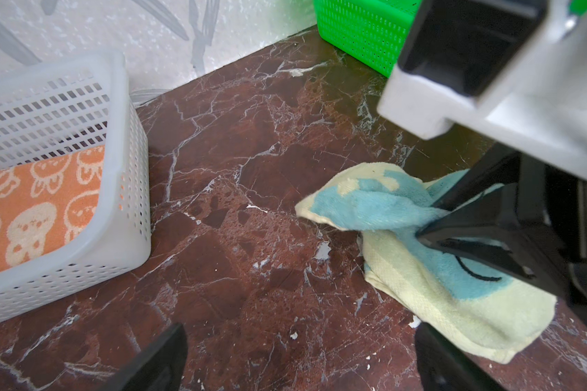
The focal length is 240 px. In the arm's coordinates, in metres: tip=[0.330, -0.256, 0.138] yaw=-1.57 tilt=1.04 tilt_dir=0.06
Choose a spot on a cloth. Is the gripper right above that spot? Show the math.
Cloth: pixel (490, 315)
Spot straight below the gripper: (312, 352)
Offset right in the image ≈ 0.118 m
Offset up in the image ≈ 0.016 m
Image right, in the arm's axes = (cos(yaw), sin(yaw)) = (cos(-1.57), sin(-1.57)) = (0.001, -1.000)
Image up, in the arm's axes = (-sin(yaw), cos(yaw)) = (1.000, 0.001)
Move = offset right · image right + offset up · image up = 0.118 · (0.001, -1.000) + 0.016 · (1.000, 0.001) = (0.016, -0.118) m
New position = tip + move = (0.330, -0.256) + (0.016, -0.118) = (0.346, -0.374) m
Length of the move = √(0.016² + (-0.118)²) = 0.119 m
Lined up (within 0.02 m)? 0.119 ≥ 0.02, so no
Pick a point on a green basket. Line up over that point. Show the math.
Green basket: pixel (365, 25)
Spot straight below the gripper: (312, 352)
Offset right in the image ≈ 0.086 m
Offset up in the image ≈ 0.355 m
Image right, in the arm's axes = (cos(yaw), sin(yaw)) = (cos(-1.57), sin(-1.57)) = (0.001, -1.000)
Image up, in the arm's axes = (-sin(yaw), cos(yaw)) = (1.000, 0.001)
Move = offset right · image right + offset up · image up = 0.086 · (0.001, -1.000) + 0.355 · (1.000, 0.001) = (0.355, -0.086) m
New position = tip + move = (0.330, -0.256) + (0.355, -0.086) = (0.685, -0.342) m
Length of the move = √(0.355² + (-0.086)²) = 0.365 m
Already lined up (within 0.02 m)? 0.365 ≥ 0.02, so no
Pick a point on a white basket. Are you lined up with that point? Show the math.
White basket: pixel (41, 112)
Spot straight below the gripper: (312, 352)
Offset right in the image ≈ -0.327 m
Offset up in the image ≈ 0.241 m
Image right, in the arm's axes = (cos(yaw), sin(yaw)) = (cos(-1.57), sin(-1.57)) = (0.001, -1.000)
Image up, in the arm's axes = (-sin(yaw), cos(yaw)) = (1.000, 0.001)
Move = offset right · image right + offset up · image up = -0.327 · (0.001, -1.000) + 0.241 · (1.000, 0.001) = (0.241, 0.327) m
New position = tip + move = (0.330, -0.256) + (0.241, 0.327) = (0.571, 0.071) m
Length of the move = √(0.241² + 0.327²) = 0.406 m
Lined up (within 0.02 m)? 0.406 ≥ 0.02, so no
